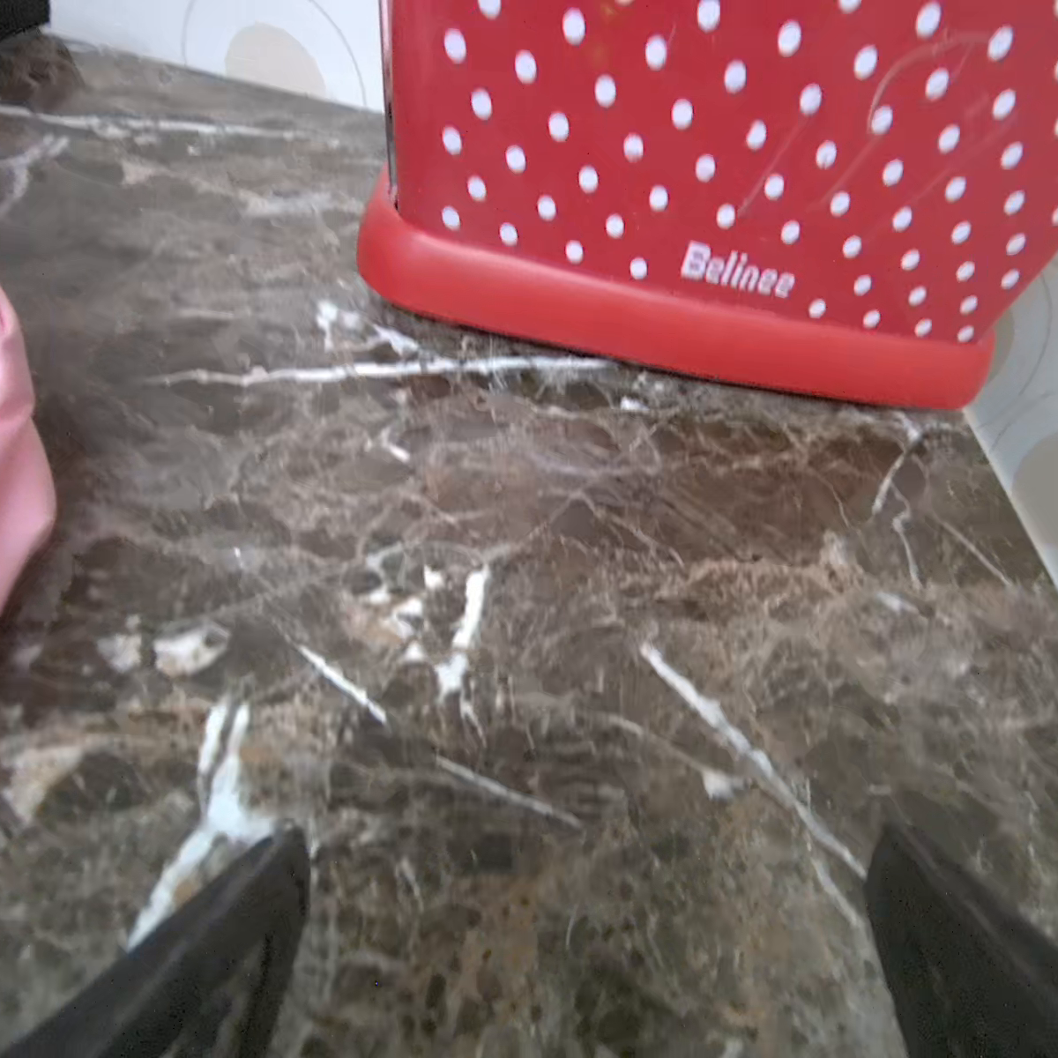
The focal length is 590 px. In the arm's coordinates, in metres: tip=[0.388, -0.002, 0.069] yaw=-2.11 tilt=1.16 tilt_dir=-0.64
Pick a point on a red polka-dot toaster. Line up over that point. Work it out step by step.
Red polka-dot toaster: pixel (754, 166)
Going straight down, the gripper lands at: (534, 923)
Error right in the picture ≈ 0.047 m
Error up in the picture ≈ 0.192 m
Picture right, in the arm's axes = (cos(yaw), sin(yaw)) = (cos(-2.11), sin(-2.11)) = (-0.513, -0.858)
Picture up, in the arm's axes = (-sin(yaw), cos(yaw)) = (0.858, -0.513)
Move = error right · picture right + error up · picture up = 0.047 · (-0.513, -0.858) + 0.192 · (0.858, -0.513) = (0.141, -0.139) m
New position = tip + move = (0.388, -0.002) + (0.141, -0.139) = (0.529, -0.141) m
Length of the move = √(0.141² + (-0.139)²) = 0.198 m
Lined up before the move (within 0.02 m)? 0.198 ≥ 0.02, so no
